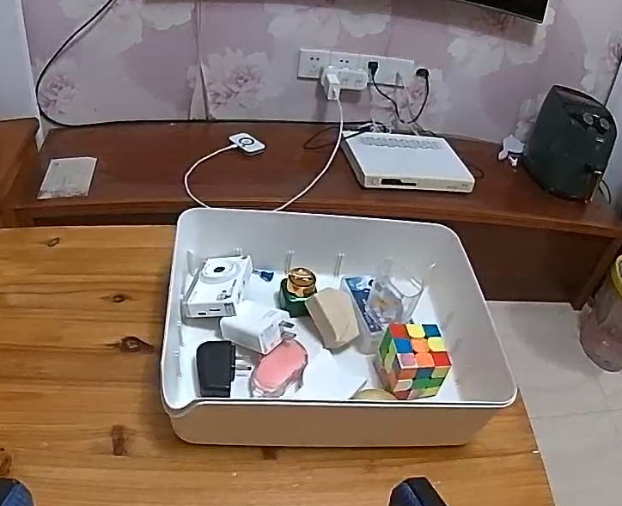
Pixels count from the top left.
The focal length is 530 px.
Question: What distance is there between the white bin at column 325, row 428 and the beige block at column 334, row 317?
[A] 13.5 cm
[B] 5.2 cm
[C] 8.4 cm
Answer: [A]

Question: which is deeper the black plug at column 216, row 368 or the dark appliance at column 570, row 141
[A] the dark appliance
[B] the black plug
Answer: [A]

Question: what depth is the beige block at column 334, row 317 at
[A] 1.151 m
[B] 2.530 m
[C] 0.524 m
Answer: [C]

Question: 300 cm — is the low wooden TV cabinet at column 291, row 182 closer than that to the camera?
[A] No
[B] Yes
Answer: [B]

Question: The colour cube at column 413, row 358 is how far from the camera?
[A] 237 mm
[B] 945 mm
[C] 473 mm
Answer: [C]

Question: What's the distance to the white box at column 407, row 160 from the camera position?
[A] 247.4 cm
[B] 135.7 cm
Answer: [B]

